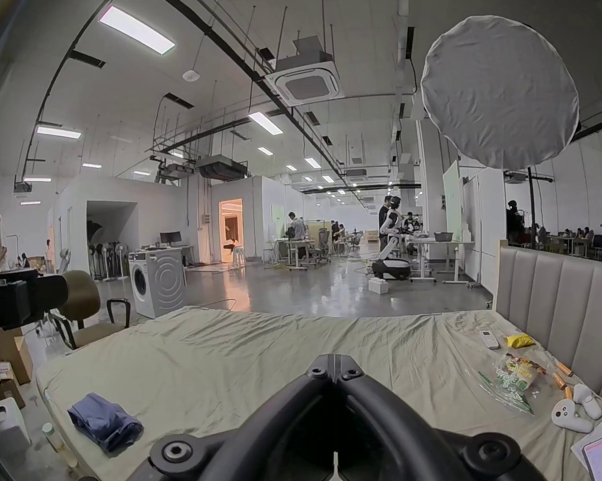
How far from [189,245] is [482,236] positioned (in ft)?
26.679

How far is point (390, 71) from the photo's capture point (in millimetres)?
4588

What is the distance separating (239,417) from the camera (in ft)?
1.483

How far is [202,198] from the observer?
305.10 inches

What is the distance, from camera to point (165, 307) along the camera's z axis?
253.6cm

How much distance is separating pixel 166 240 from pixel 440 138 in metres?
8.622

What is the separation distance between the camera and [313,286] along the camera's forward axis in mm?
4001

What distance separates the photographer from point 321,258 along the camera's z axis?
6647 mm

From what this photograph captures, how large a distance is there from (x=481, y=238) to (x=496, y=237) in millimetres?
586

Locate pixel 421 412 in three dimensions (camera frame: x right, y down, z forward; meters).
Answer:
(0.277, 0.414, 0.389)

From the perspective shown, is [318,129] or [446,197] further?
[318,129]

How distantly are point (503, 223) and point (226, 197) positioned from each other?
788.8cm

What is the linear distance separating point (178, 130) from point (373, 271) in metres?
7.978

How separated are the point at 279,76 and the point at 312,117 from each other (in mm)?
4634

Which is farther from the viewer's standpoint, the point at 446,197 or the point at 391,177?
the point at 391,177

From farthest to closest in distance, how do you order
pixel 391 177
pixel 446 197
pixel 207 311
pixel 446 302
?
1. pixel 391 177
2. pixel 446 197
3. pixel 446 302
4. pixel 207 311

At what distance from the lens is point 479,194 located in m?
2.684

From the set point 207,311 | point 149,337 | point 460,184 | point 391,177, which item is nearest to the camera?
point 149,337

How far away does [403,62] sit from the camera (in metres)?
3.327

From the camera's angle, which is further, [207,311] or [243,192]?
[243,192]

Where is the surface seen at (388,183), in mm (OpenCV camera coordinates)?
(2930, -1988, 7265)

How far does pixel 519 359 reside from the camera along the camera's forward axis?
373mm

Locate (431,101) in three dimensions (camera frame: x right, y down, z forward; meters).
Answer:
(0.657, -0.766, 0.948)
